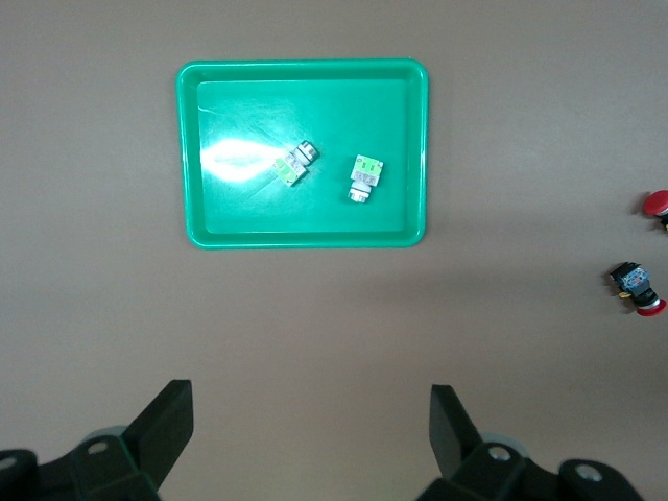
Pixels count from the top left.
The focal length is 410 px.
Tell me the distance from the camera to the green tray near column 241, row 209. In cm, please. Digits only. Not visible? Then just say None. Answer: 59.0
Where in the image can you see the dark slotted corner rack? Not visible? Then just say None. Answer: None
